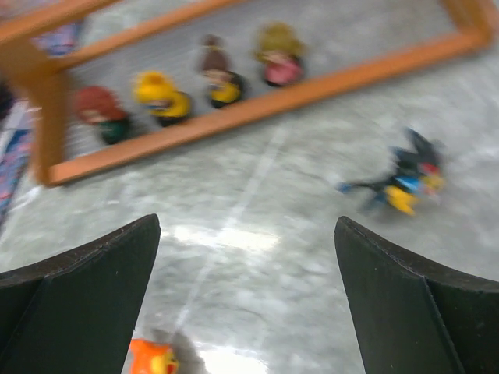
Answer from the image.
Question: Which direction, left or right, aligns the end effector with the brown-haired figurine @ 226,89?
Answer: left

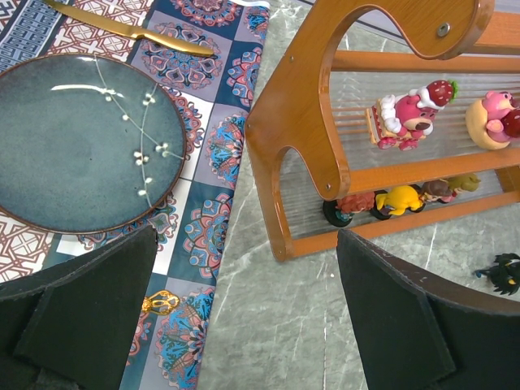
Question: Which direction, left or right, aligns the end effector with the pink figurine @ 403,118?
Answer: right

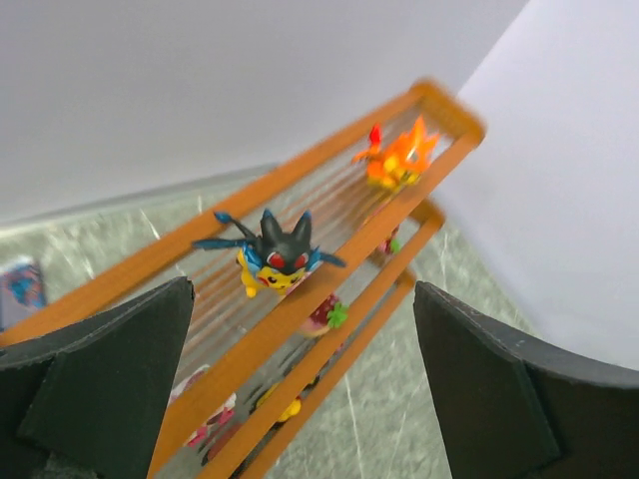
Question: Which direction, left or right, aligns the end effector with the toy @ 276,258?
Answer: left

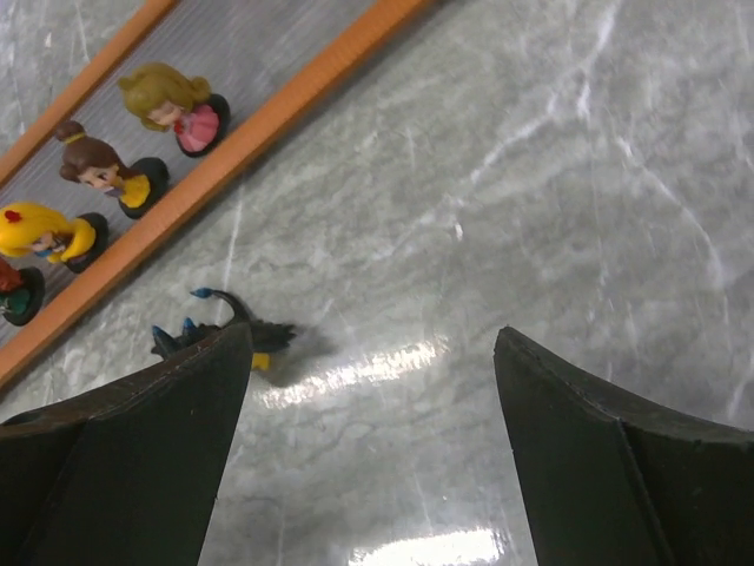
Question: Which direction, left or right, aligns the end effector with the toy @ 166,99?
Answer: left

